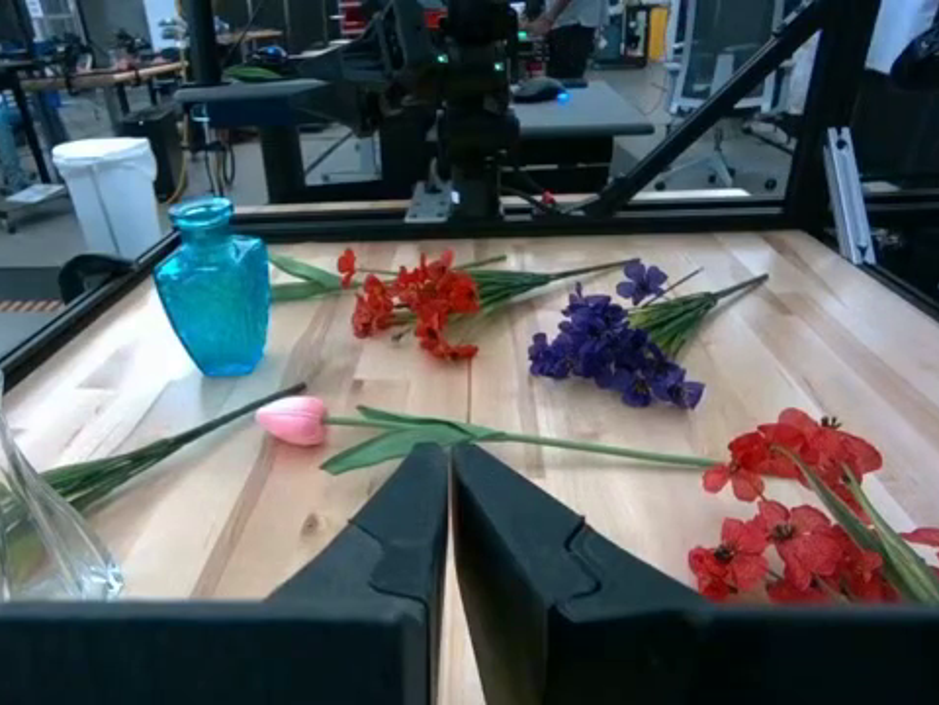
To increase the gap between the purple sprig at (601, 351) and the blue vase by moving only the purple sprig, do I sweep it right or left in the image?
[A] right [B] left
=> [A] right
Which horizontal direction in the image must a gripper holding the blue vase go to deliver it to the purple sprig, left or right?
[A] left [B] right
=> [B] right
